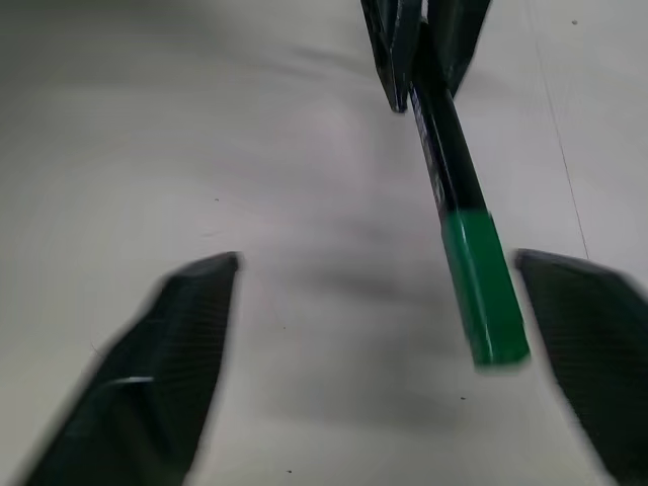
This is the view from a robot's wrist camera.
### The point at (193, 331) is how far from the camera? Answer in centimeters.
approx. 7.2 cm

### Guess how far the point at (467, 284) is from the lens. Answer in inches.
approx. 3.9 in

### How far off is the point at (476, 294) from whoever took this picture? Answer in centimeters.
approx. 9.7 cm

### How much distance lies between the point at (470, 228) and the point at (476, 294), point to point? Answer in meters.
approx. 0.020 m

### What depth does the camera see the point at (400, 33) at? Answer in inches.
approx. 5.0 in

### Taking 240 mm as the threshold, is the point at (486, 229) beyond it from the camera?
no

